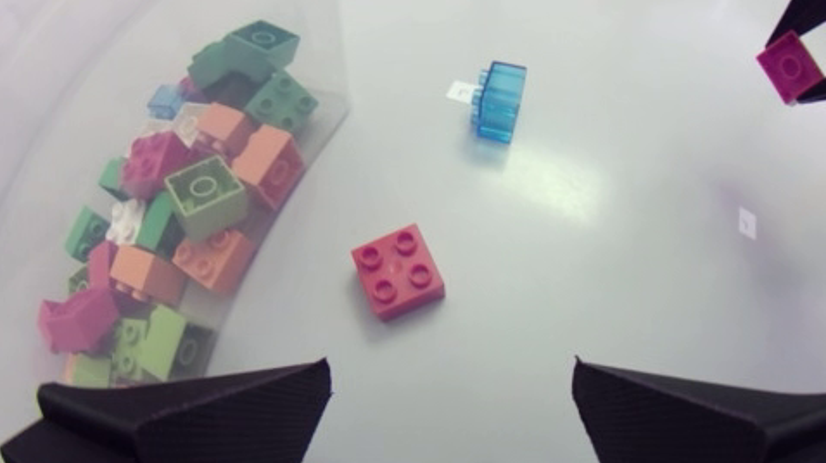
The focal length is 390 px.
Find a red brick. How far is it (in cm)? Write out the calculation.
Pixel: (400, 273)
Edges: (382, 238), (413, 309)
Apparent span = sqrt((413 - 382)^2 + (309 - 238)^2) = 77 px
Physical span ≈ 3.3 cm
Distance = focal length * physical span / apparent span = 390 * 3.3 / 77 = 16.7 cm
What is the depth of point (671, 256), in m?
0.185
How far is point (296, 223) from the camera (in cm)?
19.2
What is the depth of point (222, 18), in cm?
8.8
